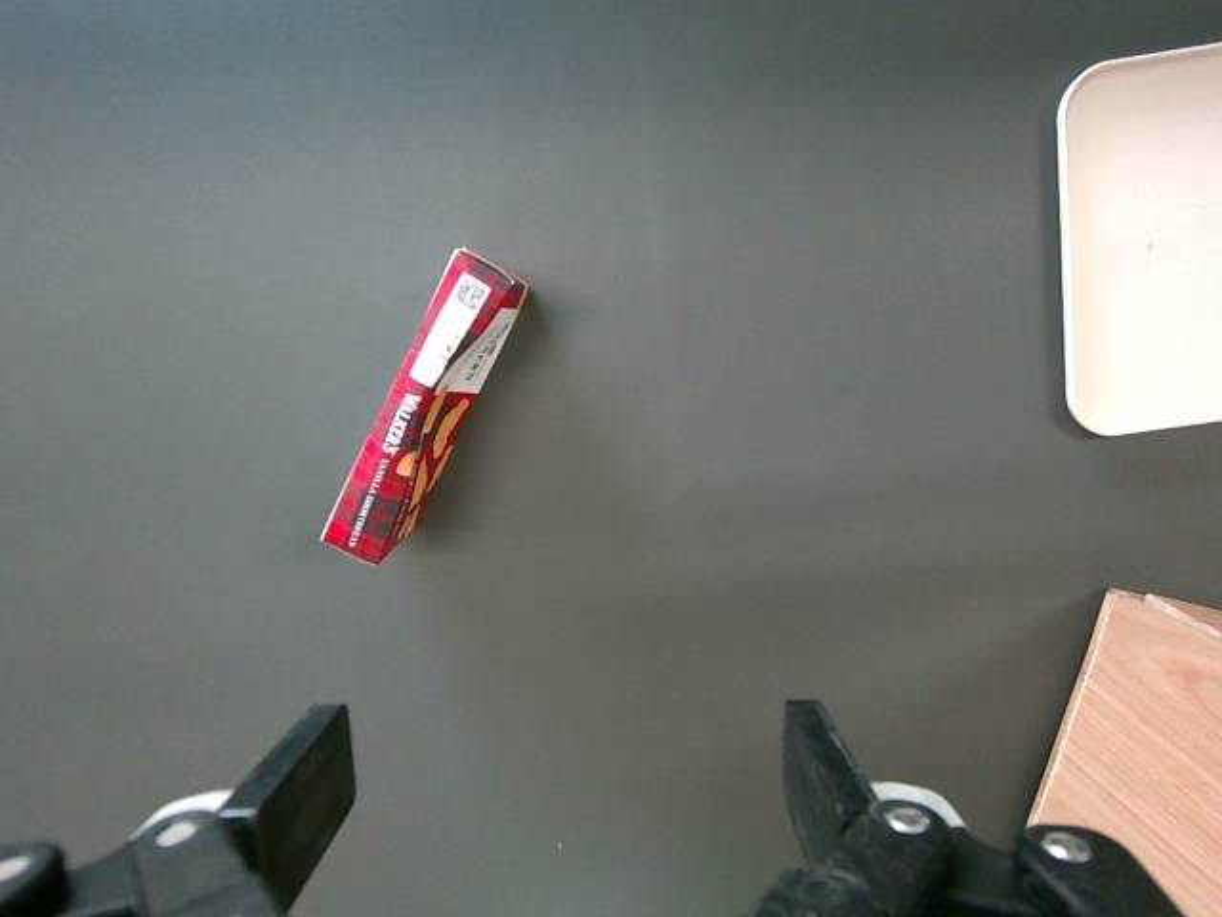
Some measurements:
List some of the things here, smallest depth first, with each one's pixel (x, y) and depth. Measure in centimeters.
1. red cookie box: [474, 306], 44.0 cm
2. white plastic tray: [1140, 138], 52.2 cm

